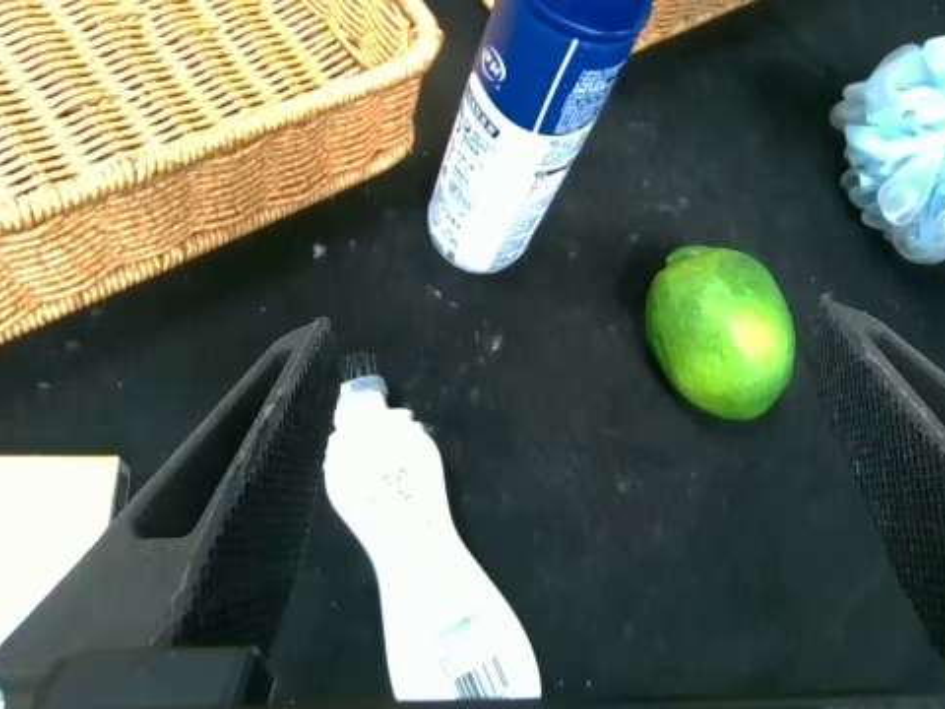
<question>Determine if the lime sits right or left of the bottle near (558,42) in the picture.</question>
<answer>right</answer>
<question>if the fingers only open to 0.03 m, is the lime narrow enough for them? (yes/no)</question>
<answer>No</answer>
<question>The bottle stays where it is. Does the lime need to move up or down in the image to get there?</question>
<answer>up</answer>
